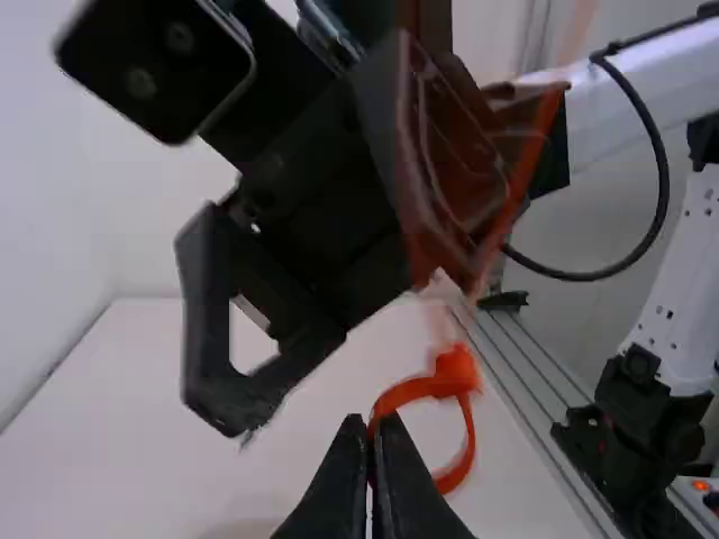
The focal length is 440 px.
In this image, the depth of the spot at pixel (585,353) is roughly 108.2 centimeters.
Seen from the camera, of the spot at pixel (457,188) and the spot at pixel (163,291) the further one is the spot at pixel (163,291).
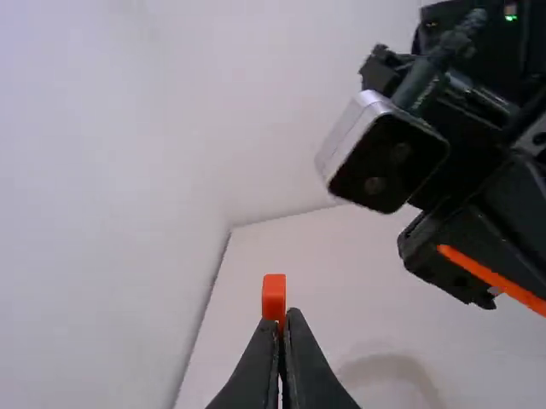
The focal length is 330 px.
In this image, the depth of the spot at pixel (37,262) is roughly 37.3 centimeters.
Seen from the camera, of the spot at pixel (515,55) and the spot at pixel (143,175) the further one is the spot at pixel (143,175).
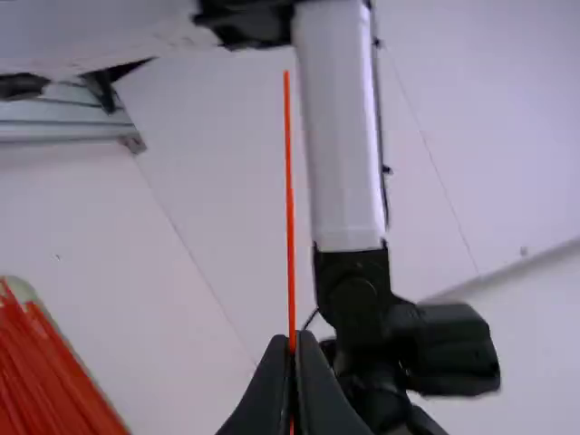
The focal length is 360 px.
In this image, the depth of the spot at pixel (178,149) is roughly 80.0 centimeters.
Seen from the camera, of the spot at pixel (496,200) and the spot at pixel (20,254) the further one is the spot at pixel (496,200).
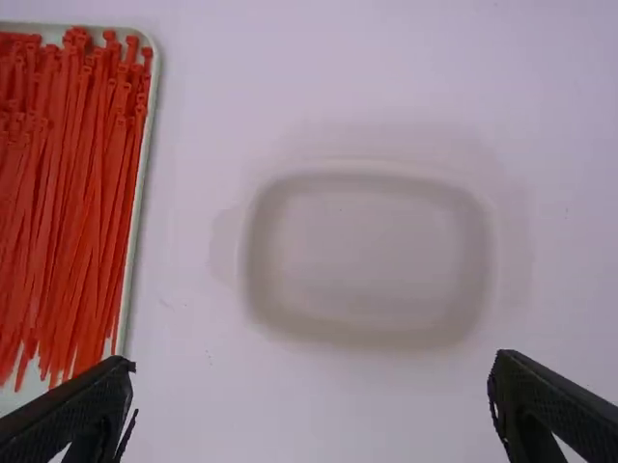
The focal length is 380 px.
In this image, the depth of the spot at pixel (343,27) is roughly 33.4 centimeters.
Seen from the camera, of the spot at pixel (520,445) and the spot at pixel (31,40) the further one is the spot at pixel (31,40).
